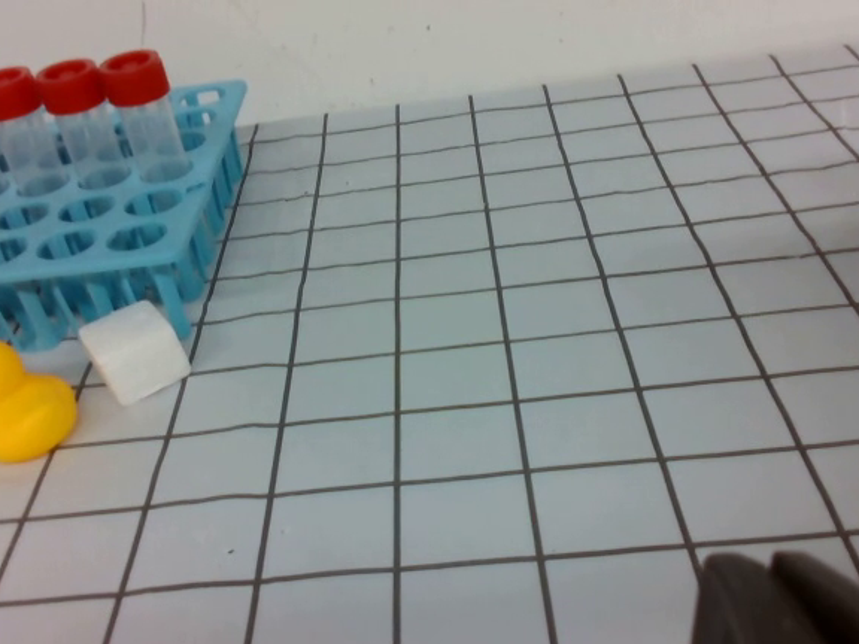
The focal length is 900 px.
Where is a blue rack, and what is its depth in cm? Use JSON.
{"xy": [24, 269], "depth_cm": 33.2}
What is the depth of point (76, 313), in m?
0.36
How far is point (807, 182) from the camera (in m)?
0.40
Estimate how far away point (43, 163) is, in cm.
37.7
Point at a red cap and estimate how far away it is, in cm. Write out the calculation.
Position in the image: (133, 75)
Edges: (104, 86), (164, 70)
Apparent size = sqrt((164 - 104)^2 + (86 - 70)^2) = 62 px
Actual size ≈ 2.4 cm
Distance = focal length * actual size / apparent size = 900 * 2.4 / 62 = 34.8 cm
